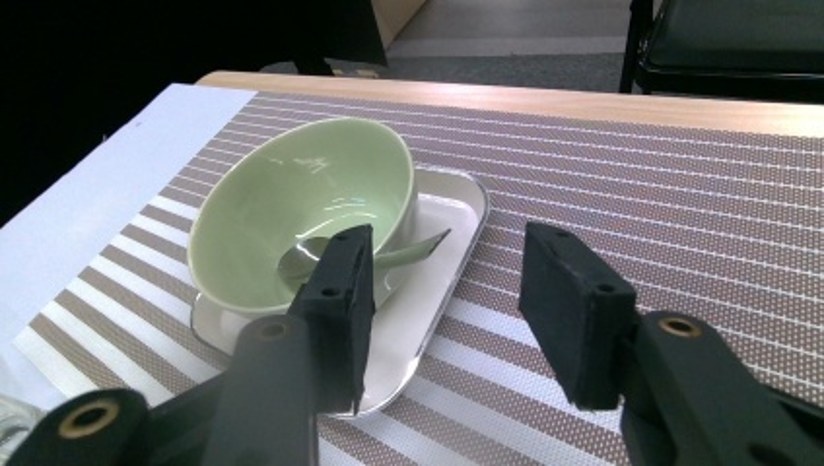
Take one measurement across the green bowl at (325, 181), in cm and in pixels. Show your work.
True size ≈ 11.9 cm
Edge pixels: (192, 275), (407, 151)
Apparent size = √((407 − 192)² + (275 − 151)²) = 248 px
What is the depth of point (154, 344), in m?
0.269
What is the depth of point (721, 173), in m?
0.226
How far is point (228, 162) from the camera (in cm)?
37.7
